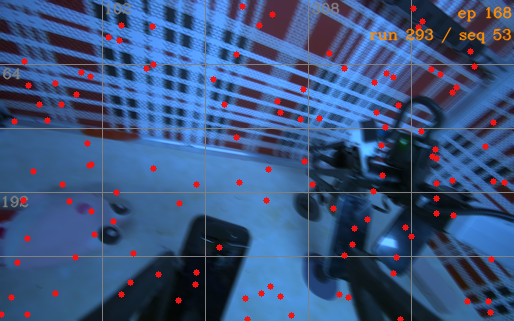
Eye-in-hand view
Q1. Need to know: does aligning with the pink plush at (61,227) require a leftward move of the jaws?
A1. Yep

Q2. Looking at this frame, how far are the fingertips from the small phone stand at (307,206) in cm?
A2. ~43.9 cm

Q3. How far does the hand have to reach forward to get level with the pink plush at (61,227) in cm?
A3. ~10.6 cm

